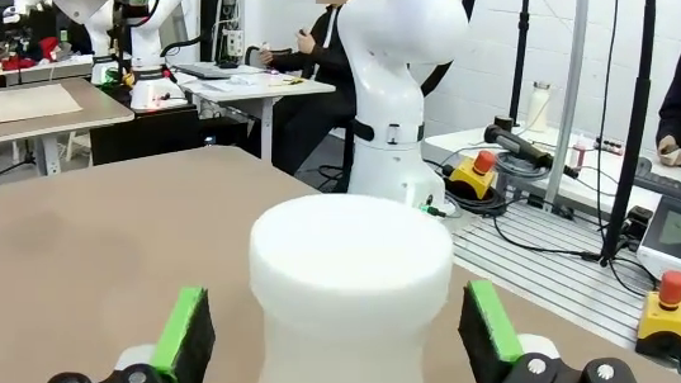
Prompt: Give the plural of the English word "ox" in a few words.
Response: Oxen

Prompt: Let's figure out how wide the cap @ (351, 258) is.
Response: 1.8 in

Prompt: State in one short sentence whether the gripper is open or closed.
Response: The gripper is open.

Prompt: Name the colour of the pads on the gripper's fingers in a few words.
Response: Bright green

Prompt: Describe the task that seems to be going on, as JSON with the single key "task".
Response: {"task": "moving the gripper around a white, round-topped object to grasp it"}

